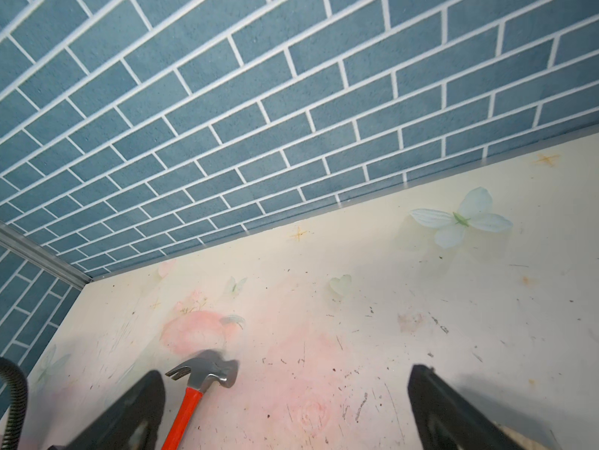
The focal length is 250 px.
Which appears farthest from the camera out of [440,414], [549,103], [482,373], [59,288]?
[59,288]

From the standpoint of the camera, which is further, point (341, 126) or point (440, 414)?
point (341, 126)

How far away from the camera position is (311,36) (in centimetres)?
33.8

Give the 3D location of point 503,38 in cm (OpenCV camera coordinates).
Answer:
(25.5, -22.0, 34.7)

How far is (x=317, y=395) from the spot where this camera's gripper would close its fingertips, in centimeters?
24.5

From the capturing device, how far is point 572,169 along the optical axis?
37.1 centimetres

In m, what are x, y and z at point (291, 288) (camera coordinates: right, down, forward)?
(-0.015, 0.097, 0.407)

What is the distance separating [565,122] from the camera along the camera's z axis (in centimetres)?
42.3

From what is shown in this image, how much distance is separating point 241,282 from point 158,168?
0.257 m

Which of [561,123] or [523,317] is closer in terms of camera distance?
[523,317]

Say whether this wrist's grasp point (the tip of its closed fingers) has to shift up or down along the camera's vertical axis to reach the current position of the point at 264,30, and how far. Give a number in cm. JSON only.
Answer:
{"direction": "up", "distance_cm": 28.7}

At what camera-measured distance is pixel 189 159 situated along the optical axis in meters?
0.453

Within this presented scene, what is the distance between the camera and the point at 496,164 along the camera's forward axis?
422mm

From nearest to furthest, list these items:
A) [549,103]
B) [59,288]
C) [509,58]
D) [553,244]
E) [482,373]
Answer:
1. [482,373]
2. [553,244]
3. [509,58]
4. [549,103]
5. [59,288]

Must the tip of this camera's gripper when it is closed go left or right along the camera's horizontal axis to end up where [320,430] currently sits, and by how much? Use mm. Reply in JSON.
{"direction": "right", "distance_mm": 28}

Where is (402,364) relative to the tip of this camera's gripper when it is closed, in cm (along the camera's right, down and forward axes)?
(12.1, 9.2, 19.5)

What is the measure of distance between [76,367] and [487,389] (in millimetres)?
681

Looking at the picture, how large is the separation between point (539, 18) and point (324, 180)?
1.065 feet

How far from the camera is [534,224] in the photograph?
1.115ft

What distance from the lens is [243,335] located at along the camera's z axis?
38.1cm

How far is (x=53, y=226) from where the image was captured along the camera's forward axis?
57.3 centimetres

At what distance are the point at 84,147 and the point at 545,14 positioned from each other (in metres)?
0.700

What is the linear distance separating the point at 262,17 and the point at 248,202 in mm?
289

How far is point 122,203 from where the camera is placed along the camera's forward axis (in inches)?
20.57

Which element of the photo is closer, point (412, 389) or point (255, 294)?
point (412, 389)

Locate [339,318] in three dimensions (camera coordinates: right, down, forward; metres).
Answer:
(0.053, 0.119, 0.348)

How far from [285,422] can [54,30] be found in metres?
0.556
